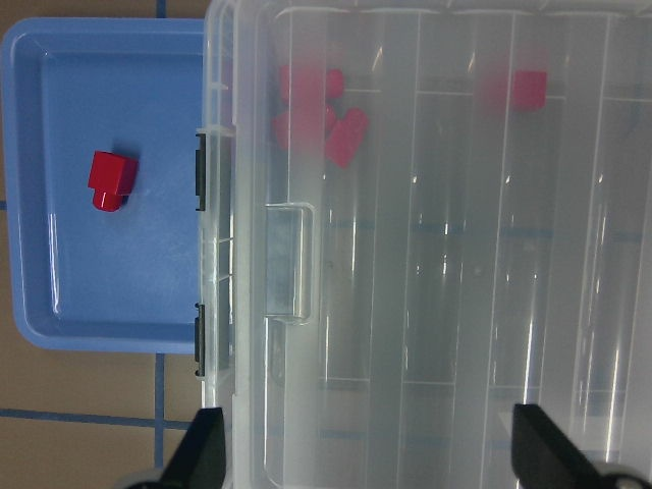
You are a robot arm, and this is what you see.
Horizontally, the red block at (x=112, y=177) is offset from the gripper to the left.
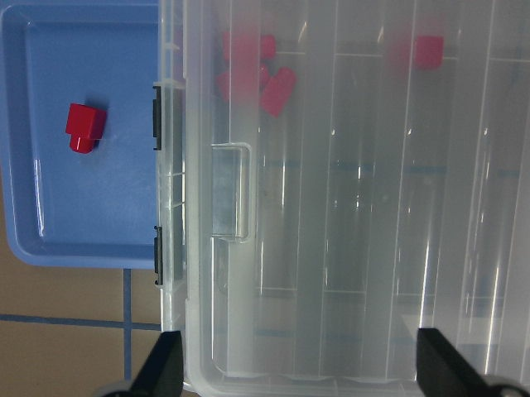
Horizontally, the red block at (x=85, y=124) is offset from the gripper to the left.
